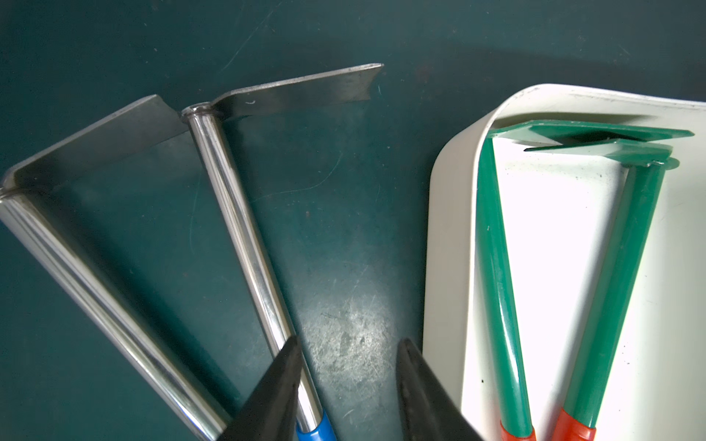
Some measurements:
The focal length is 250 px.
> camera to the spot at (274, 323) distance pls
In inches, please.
around 7.1 inches
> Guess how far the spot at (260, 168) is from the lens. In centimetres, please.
around 19.9 centimetres
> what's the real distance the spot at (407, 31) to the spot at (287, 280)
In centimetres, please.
around 22.0 centimetres
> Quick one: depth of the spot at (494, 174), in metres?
around 0.187 metres
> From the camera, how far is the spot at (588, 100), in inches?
around 5.8 inches
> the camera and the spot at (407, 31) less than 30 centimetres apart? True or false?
true
